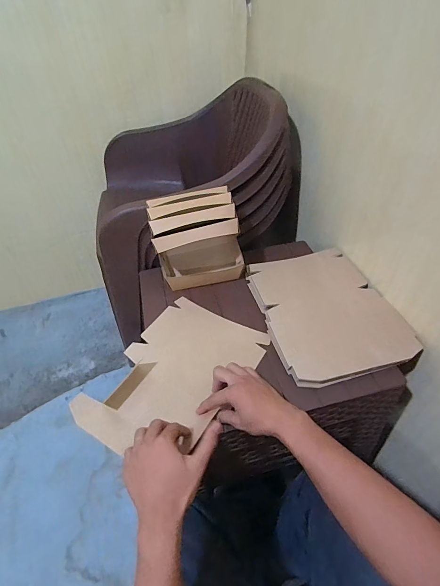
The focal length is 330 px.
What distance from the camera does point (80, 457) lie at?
1063mm

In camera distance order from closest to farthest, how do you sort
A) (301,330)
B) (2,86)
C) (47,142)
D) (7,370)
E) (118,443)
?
(118,443), (301,330), (2,86), (47,142), (7,370)

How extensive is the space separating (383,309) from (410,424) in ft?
0.862

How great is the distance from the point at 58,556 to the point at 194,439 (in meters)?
0.770

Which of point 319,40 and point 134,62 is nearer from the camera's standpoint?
point 319,40

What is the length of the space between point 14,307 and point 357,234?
5.198 ft

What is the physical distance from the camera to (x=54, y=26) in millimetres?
1012

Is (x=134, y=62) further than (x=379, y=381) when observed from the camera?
Yes

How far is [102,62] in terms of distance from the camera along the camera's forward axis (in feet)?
3.656

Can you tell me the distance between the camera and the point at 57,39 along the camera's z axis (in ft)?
3.382

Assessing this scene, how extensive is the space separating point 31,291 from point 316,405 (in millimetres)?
1505

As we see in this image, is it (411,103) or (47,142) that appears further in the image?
(47,142)

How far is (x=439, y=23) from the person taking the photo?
1.549ft

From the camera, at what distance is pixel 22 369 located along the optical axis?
1346mm

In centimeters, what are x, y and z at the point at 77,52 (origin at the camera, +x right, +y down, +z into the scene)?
(-46.5, -78.9, 107.3)

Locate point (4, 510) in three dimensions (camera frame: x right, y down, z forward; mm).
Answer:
(-659, 669, 1003)

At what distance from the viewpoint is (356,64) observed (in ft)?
2.136

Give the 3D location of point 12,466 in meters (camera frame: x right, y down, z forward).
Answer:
(-0.693, 0.581, 1.094)

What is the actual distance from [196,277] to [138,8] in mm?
947

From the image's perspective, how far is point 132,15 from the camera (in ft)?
3.490

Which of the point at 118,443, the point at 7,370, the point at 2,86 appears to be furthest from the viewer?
the point at 7,370

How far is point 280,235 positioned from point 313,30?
514mm

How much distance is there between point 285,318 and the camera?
0.678 metres
